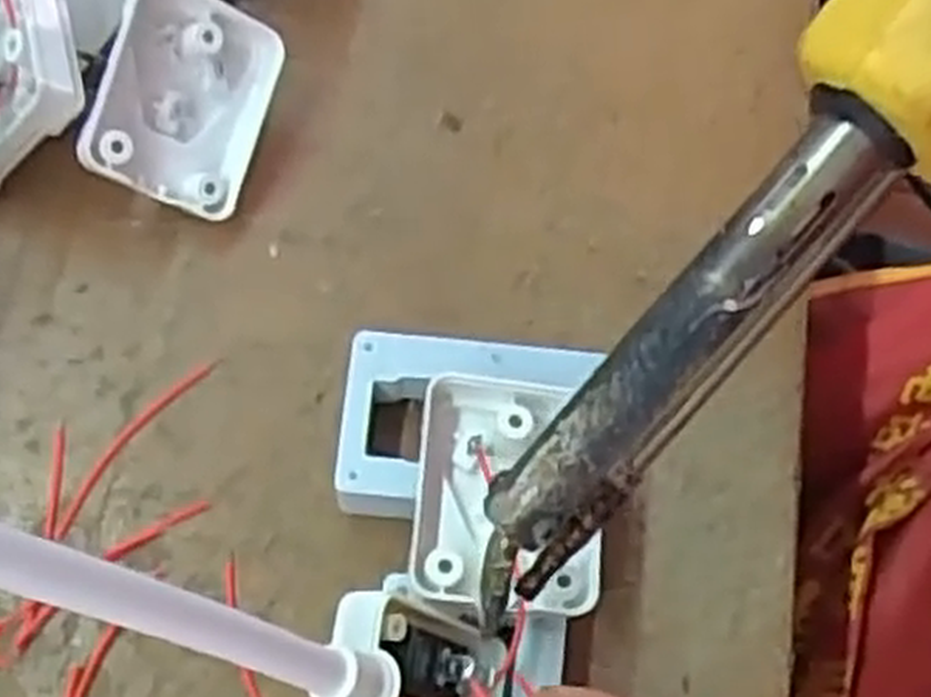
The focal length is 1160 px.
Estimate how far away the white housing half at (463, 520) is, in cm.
24.2
